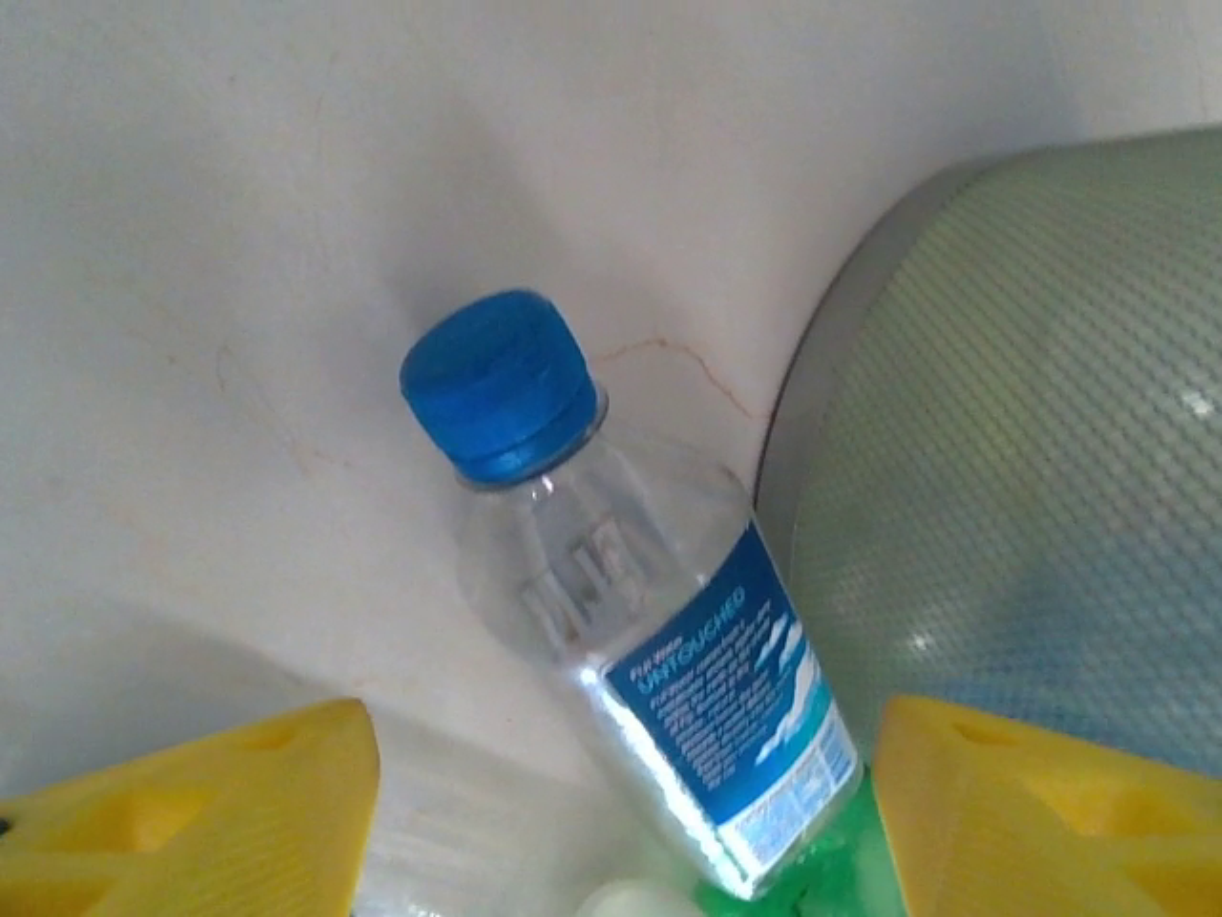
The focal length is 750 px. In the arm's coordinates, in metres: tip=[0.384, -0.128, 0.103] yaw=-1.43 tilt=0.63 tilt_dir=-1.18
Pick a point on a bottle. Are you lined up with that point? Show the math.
Bottle: pixel (613, 554)
Spot straight below the gripper: (393, 529)
Error right in the picture ≈ 0.024 m
Error up in the picture ≈ 0.005 m (measured parallel to the ground, though from here the point appears below the landing spot)
Picture right, in the arm's axes = (cos(yaw), sin(yaw)) = (cos(-1.43), sin(-1.43)) = (0.140, -0.990)
Picture up, in the arm's axes = (-sin(yaw), cos(yaw)) = (0.990, 0.140)
Move = error right × picture right + error up × picture up = 0.024 × (0.140, -0.990) + 0.005 × (0.990, 0.140) = (0.008, -0.023) m
New position = tip + move = (0.384, -0.128) + (0.008, -0.023) = (0.392, -0.151) m
Distance to move = √(0.008² + (-0.023)²) = 0.024 m
Lined up (within 0.02 m)? 0.024 ≥ 0.02, so no
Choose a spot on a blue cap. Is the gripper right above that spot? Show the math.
Blue cap: pixel (499, 386)
Spot straight below the gripper: (393, 529)
Error right in the picture ≈ 0.007 m
Error up in the picture ≈ 0.036 m
Picture right, in the arm's axes = (cos(yaw), sin(yaw)) = (cos(-1.43), sin(-1.43)) = (0.140, -0.990)
Picture up, in the arm's axes = (-sin(yaw), cos(yaw)) = (0.990, 0.140)
Move = error right × picture right + error up × picture up = 0.007 × (0.140, -0.990) + 0.036 × (0.990, 0.140) = (0.037, -0.002) m
New position = tip + move = (0.384, -0.128) + (0.037, -0.002) = (0.421, -0.130) m
Distance to move = √(0.037² + (-0.002)²) = 0.037 m
Lined up (within 0.02 m)? 0.037 ≥ 0.02, so no
